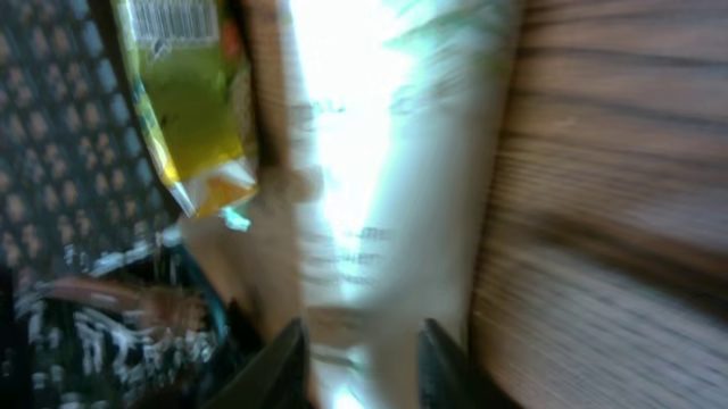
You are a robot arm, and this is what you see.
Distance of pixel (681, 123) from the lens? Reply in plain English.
6.8cm, roughly.
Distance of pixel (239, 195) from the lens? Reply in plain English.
20.6cm, roughly.
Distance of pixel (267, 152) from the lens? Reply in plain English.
23.5cm, roughly.
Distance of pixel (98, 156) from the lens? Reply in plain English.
39.7cm, roughly.
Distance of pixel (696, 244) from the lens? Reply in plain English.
7.2cm, roughly.
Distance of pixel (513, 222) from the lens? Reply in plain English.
10.4cm, roughly.
